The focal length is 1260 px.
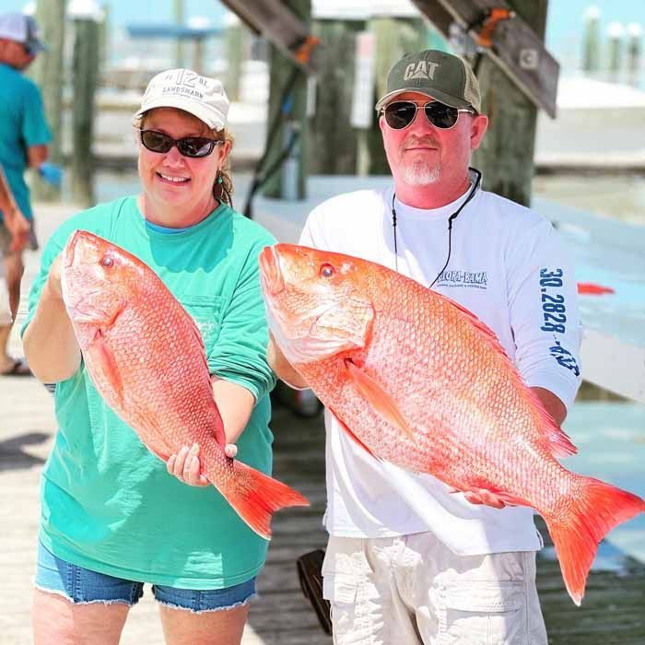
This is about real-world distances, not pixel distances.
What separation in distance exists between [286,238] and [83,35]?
9.34 m

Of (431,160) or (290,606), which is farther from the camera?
(290,606)

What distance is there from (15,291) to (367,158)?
8.83m

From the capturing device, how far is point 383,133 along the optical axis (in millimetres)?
2834

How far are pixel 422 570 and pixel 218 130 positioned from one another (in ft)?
3.44

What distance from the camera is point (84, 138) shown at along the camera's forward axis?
15.6 meters

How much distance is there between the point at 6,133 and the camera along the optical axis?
8.02 metres

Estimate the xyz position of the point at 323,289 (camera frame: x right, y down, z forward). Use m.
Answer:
(0.00, -0.06, 2.21)

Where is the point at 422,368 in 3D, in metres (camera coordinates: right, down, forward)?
(0.18, 0.08, 2.24)

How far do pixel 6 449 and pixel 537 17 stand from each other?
3769 mm

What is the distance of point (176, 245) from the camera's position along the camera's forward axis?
9.04ft

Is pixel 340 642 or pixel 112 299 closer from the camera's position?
pixel 112 299

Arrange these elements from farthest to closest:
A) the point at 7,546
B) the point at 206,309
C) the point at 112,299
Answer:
the point at 7,546
the point at 206,309
the point at 112,299

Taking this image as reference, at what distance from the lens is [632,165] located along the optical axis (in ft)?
64.6

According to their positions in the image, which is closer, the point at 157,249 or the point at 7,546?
the point at 157,249

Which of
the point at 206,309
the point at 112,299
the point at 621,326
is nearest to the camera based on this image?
the point at 112,299

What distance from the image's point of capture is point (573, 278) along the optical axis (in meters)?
2.73

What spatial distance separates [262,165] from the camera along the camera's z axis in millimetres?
8359

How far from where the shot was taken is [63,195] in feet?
55.7

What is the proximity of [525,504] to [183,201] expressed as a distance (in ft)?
3.26

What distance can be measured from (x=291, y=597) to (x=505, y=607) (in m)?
2.54

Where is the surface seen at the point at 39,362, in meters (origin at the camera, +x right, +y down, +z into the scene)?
(-0.60, 0.09, 2.68)

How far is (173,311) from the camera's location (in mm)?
2361
